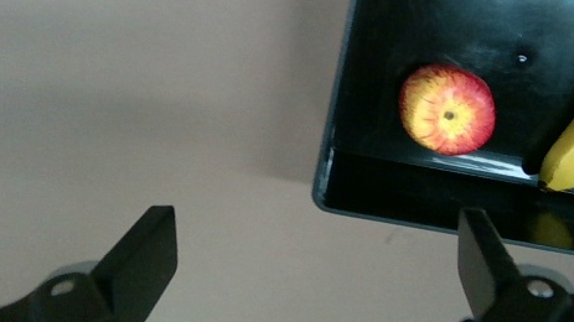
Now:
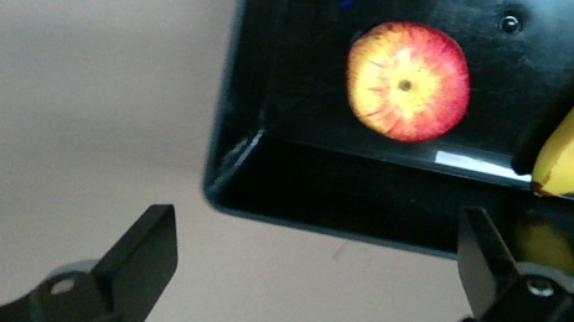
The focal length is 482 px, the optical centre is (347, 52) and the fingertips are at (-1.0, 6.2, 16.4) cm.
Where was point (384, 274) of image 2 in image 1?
[426, 252]
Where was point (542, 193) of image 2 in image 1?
[546, 190]
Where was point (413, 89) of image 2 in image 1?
[455, 118]
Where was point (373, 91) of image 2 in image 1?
[426, 120]
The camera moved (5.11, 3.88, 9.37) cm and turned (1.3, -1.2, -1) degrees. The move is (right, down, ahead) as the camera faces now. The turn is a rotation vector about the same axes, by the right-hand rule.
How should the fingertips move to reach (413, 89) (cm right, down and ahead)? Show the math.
Match in image 1: (455, 118)
Lens distortion: small
Without the rotation = (455, 118) rotated by (-1.3, 1.2, 1) degrees = (465, 132)
Disparity in x = 465 − 413 = 52 px
Pixels from centre = 465 − 347 = 118 px
Depth = (focal length × move right − pixels from centre × move ahead) / disparity = (482 × 5.11 − 118 × 9.37) / 52 = (2463.02 − 1105.66) / 52 = 1357.36 / 52 = 26.1 cm
Right of the camera = (x − centre x) × depth / focal length = (413 − 347) × 26.1 / 482 = 3.6 cm
Down from the camera = (y − centre y) × depth / focal length = (89 − 52) × 26.1 / 482 = 2.0 cm
Offset = (right, down, depth) − fingertips = (3.6, 2.0, 26.1) − (-1.0, 6.2, 16.4) = (4.6, -4.2, 9.7) cm
Between the fingers? no
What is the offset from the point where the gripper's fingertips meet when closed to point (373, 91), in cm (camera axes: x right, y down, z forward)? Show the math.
Match in image 1: (426, 120)
Lens distortion: small
Without the rotation = (426, 120) rotated by (-1.3, 1.2, 1) degrees = (435, 133)
Disparity in x = 435 − 373 = 62 px
Pixels from centre = 435 − 347 = 88 px
Depth = (focal length × move right − pixels from centre × move ahead) / disparity = (482 × 5.11 − 88 × 9.37) / 62 = (2463.02 − 824.56) / 62 = 1638.46 / 62 = 26.4 cm
Right of the camera = (x − centre x) × depth / focal length = (373 − 347) × 26.4 / 482 = 1.4 cm
Down from the camera = (y − centre y) × depth / focal length = (91 − 52) × 26.4 / 482 = 2.1 cm
Offset = (right, down, depth) − fingertips = (1.4, 2.1, 26.4) − (-1.0, 6.2, 16.4) = (2.4, -4.1, 10.0) cm
Between the fingers? no
